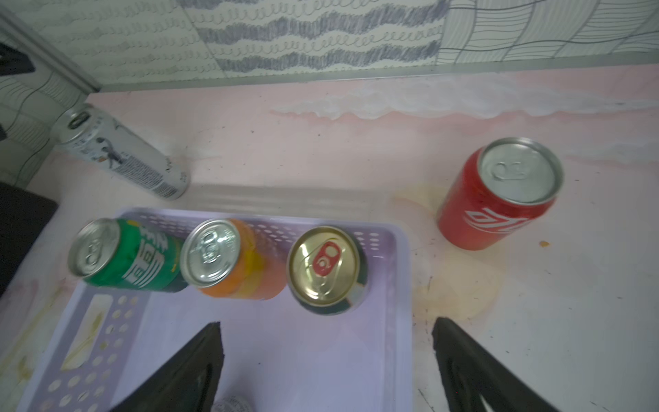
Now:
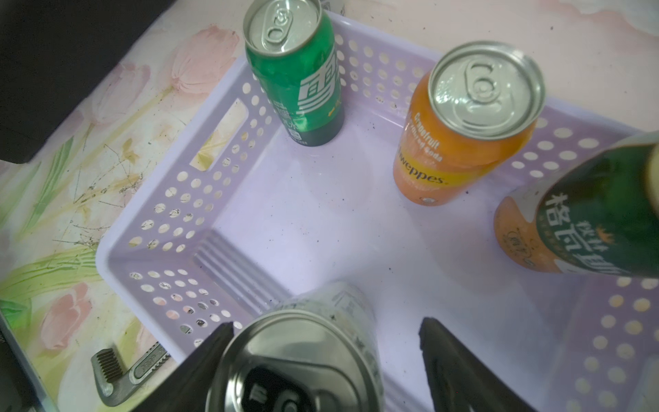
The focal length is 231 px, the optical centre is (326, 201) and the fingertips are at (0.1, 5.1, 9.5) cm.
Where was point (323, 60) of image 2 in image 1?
[134, 254]
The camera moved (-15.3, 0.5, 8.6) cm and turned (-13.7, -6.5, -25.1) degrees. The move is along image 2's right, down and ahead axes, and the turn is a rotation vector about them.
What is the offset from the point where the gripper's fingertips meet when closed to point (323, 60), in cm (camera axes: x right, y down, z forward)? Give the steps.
Same point in image 1: (134, 254)
Lens distortion: small
Without the rotation = (134, 254) rotated by (13.7, 6.5, 25.1) degrees = (179, 123)
Shift in x = 179 - 323 = -144 px
Pixels from centre = 179 - 326 = -147 px
Depth = (focal length · move right - pixels from centre · move ahead) / shift = (231 · (-15.3) - (-147) · 8.6) / (-144) = (-3534.3 - (-1264.2)) / (-144) = -2270.1 / (-144) = 15.8 cm
Right of the camera ≈ -0.2 cm
Down from the camera ≈ -9.0 cm
Offset = (right, down, depth) - fingertips = (-0.2, -9.0, 15.8) - (0.1, 5.1, 9.5) = (-0.3, -14.1, 6.3) cm
Between the fingers? no
